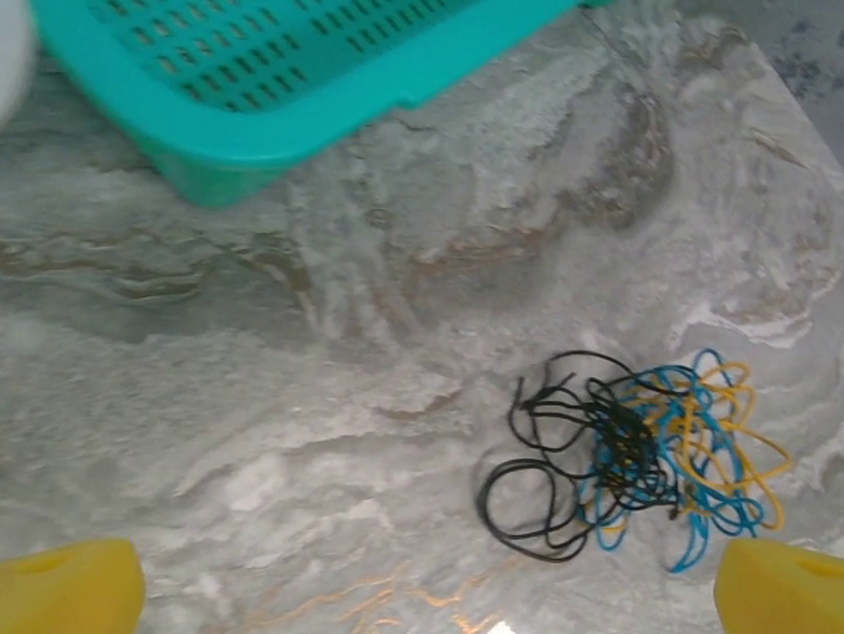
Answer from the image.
To reach the tangled coil, the teal basket @ (230, 89) would have to move horizontally in the image, toward the right.
In image terms, the vertical direction the teal basket @ (230, 89) must move to reach the tangled coil is down.
